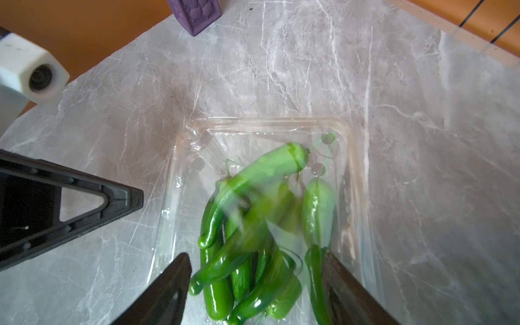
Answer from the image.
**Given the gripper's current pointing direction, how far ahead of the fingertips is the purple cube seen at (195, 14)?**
approximately 25.3 centimetres

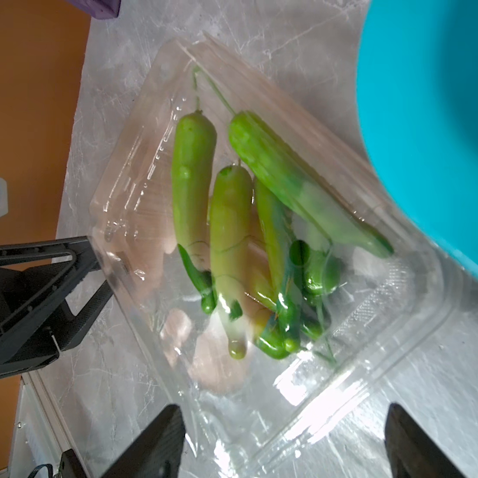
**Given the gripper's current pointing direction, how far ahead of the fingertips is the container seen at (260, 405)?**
approximately 7.3 centimetres

